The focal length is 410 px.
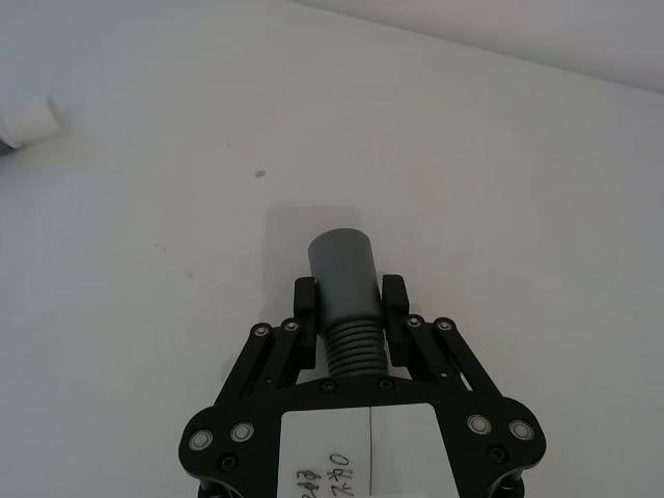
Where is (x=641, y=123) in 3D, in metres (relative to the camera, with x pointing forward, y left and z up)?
(0.221, -0.171, 0.069)

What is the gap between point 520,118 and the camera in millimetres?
223

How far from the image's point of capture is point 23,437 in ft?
0.575

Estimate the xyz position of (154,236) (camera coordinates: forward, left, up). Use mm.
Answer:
(205, 88, 7)

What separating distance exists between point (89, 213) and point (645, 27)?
13.76 inches

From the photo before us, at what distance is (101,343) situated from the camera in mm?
187

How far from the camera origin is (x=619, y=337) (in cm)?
17.8

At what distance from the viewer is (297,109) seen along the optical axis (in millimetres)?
235

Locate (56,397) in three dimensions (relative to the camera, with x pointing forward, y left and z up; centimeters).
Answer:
(18.1, 12.2, -6.6)

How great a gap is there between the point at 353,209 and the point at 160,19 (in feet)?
0.663

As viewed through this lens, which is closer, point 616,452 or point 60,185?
point 616,452

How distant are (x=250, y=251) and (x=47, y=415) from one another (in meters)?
0.114

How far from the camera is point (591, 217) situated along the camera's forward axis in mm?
198

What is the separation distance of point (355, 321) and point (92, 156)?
0.580ft

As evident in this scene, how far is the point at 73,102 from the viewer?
9.62 inches

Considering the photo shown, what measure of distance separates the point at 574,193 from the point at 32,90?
31.6cm

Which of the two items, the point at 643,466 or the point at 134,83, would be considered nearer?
the point at 643,466

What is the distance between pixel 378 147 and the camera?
0.722ft

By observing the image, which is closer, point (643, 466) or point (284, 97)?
point (643, 466)

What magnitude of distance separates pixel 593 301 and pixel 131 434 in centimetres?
21.2

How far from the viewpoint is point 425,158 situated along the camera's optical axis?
0.707ft
